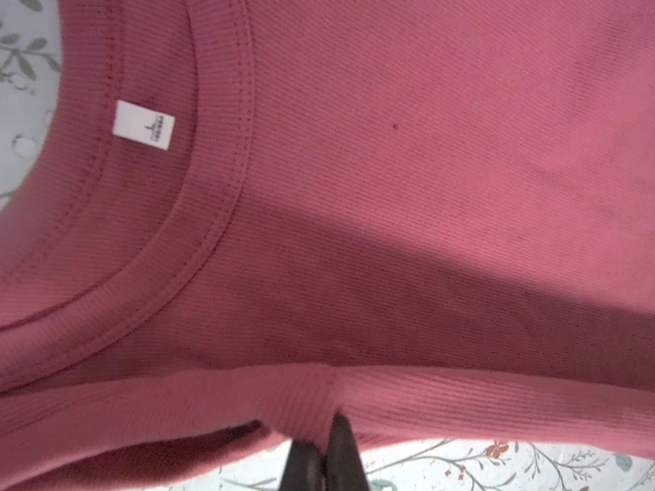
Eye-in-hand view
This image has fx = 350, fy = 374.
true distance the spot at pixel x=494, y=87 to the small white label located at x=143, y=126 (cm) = 12
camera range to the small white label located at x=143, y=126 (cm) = 10
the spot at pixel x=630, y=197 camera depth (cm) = 16
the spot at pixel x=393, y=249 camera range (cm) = 13
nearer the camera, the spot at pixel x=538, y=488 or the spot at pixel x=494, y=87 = spot at pixel x=494, y=87
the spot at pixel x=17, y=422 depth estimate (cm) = 10
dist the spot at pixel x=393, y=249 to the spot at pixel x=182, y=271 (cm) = 8
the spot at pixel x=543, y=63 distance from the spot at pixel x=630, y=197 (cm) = 8
